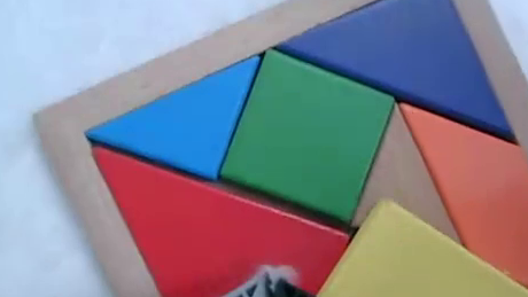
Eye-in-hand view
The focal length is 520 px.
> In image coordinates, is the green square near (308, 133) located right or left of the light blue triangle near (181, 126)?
right
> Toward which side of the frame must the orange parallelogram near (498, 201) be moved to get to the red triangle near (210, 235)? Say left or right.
left
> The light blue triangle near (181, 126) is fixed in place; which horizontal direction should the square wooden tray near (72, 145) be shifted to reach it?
right
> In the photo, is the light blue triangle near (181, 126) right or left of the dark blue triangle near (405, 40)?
left
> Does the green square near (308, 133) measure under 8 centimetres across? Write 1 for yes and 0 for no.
1
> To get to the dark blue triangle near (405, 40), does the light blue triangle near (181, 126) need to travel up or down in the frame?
up
